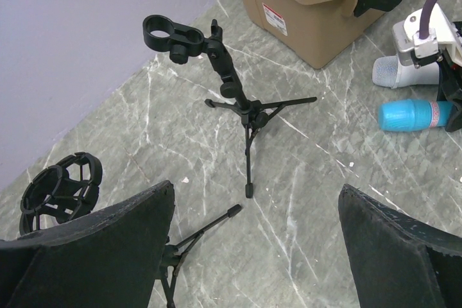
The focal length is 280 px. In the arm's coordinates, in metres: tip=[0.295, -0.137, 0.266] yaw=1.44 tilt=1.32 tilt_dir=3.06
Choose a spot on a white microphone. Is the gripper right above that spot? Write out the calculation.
White microphone: at (394, 76)
Spot straight below the gripper: (304, 245)
Error right in the picture: about 0.145 m
Error up in the picture: about 0.226 m
Picture right, in the arm's axes = (cos(yaw), sin(yaw)) = (cos(1.44), sin(1.44)) = (0.130, 0.991)
Picture up, in the arm's axes = (-sin(yaw), cos(yaw)) = (-0.991, 0.130)
Move = error right * picture right + error up * picture up = 0.145 * (0.130, 0.991) + 0.226 * (-0.991, 0.130) = (-0.205, 0.173) m
Goal = tip + move = (0.295, -0.137) + (-0.205, 0.173) = (0.090, 0.036) m
Length of the move = sqrt((-0.205)^2 + 0.173^2) = 0.268 m
Lined up (within 0.02 m)? 0.268 >= 0.02, so no
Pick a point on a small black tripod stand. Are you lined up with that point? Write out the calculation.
Small black tripod stand: at (186, 43)
Spot straight below the gripper: (304, 245)
Error right in the picture: about -0.083 m
Error up in the picture: about 0.161 m
Picture right, in the arm's axes = (cos(yaw), sin(yaw)) = (cos(1.44), sin(1.44)) = (0.130, 0.991)
Picture up, in the arm's axes = (-sin(yaw), cos(yaw)) = (-0.991, 0.130)
Move = error right * picture right + error up * picture up = -0.083 * (0.130, 0.991) + 0.161 * (-0.991, 0.130) = (-0.170, -0.061) m
Goal = tip + move = (0.295, -0.137) + (-0.170, -0.061) = (0.125, -0.198) m
Length of the move = sqrt((-0.170)^2 + (-0.061)^2) = 0.181 m
Lined up (within 0.02 m)? 0.181 >= 0.02, so no
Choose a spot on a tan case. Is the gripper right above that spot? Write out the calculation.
Tan case: at (315, 25)
Spot straight below the gripper: (304, 245)
Error right in the picture: about 0.039 m
Error up in the picture: about 0.269 m
Picture right, in the arm's axes = (cos(yaw), sin(yaw)) = (cos(1.44), sin(1.44)) = (0.130, 0.991)
Picture up, in the arm's axes = (-sin(yaw), cos(yaw)) = (-0.991, 0.130)
Move = error right * picture right + error up * picture up = 0.039 * (0.130, 0.991) + 0.269 * (-0.991, 0.130) = (-0.262, 0.074) m
Goal = tip + move = (0.295, -0.137) + (-0.262, 0.074) = (0.033, -0.063) m
Length of the move = sqrt((-0.262)^2 + 0.074^2) = 0.272 m
Lined up (within 0.02 m)? 0.272 >= 0.02, so no
